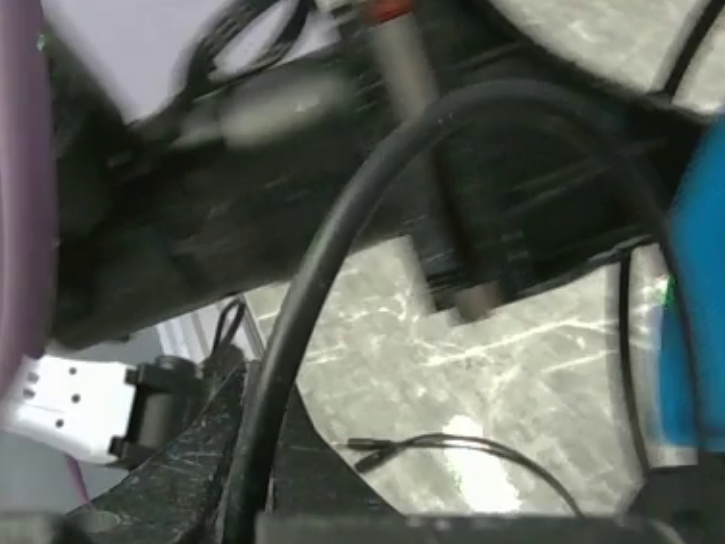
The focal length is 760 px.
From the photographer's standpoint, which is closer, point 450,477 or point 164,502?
point 164,502

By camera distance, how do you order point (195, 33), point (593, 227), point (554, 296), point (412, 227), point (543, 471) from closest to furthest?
point (412, 227) → point (593, 227) → point (543, 471) → point (554, 296) → point (195, 33)

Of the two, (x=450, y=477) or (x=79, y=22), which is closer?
(x=450, y=477)

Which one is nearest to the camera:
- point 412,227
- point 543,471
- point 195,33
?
point 412,227

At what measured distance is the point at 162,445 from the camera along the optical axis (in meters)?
0.488

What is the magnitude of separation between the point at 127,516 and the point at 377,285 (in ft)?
1.806

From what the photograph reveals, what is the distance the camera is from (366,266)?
63.4cm

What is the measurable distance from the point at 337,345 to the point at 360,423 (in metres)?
0.072

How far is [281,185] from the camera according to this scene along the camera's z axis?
0.628 ft

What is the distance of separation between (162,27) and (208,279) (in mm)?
502

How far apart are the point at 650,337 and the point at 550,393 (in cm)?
7.2

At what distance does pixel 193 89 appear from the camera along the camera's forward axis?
0.199 m

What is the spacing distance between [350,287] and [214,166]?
1.459 ft

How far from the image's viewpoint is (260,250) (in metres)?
0.199

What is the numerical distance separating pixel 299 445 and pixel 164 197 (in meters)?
0.112

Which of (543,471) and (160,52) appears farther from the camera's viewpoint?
(160,52)

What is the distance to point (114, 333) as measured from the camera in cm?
21.1

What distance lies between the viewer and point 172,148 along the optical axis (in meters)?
0.194

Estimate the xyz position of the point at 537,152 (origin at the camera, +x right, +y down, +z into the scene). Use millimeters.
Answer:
(44, -30, 198)

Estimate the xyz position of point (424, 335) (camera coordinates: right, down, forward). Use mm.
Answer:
(45, 48, 580)

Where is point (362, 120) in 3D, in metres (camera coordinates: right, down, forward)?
(0.000, -0.036, 0.181)

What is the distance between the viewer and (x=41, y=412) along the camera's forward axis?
453 mm

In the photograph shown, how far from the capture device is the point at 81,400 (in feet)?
1.531
